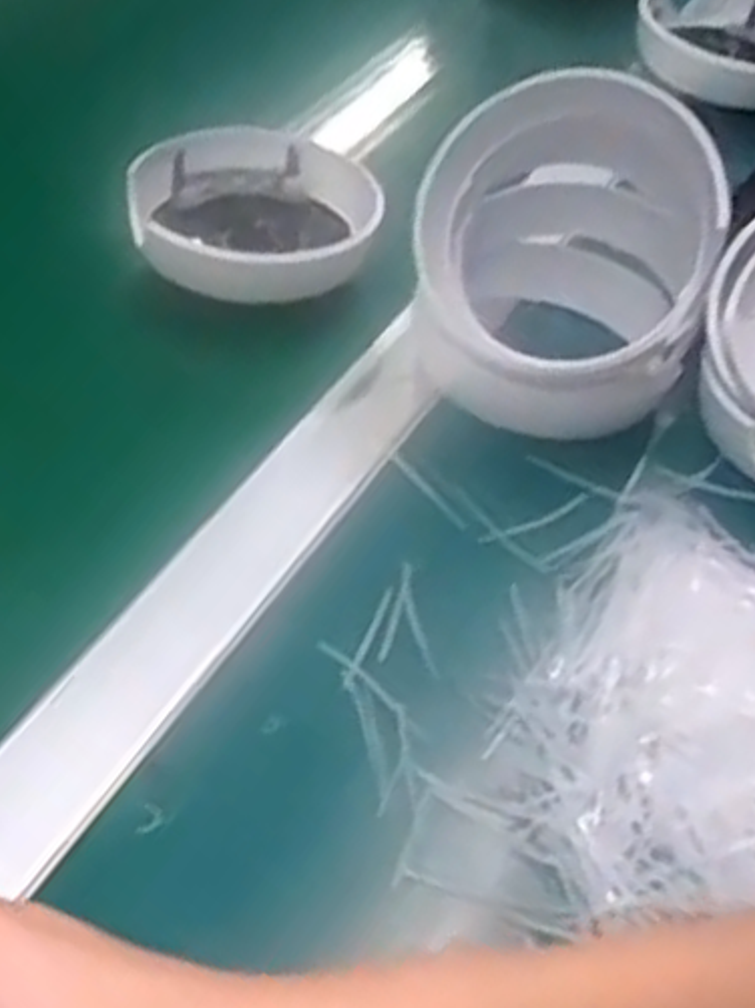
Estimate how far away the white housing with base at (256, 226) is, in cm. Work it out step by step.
Edges: (127, 211), (385, 211)
Physical size ≈ 12.2 cm
Apparent size = 385 - 127 = 258 px
Focal length ≈ 1360 px
Distance from the camera = focal length * physical size / apparent size = 1360 * 12.2 / 258 = 64.3 cm
